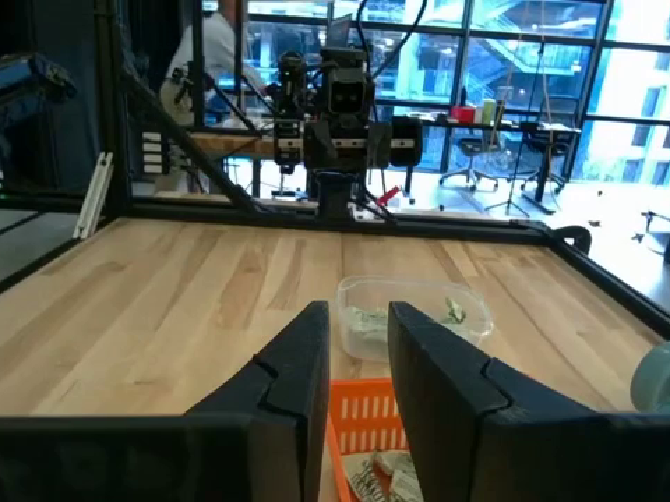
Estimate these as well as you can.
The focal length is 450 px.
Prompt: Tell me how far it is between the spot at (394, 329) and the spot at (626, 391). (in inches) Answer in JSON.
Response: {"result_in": 16.0}

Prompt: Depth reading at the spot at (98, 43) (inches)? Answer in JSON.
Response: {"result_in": 26.0}

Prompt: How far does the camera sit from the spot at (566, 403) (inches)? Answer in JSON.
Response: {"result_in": 2.5}

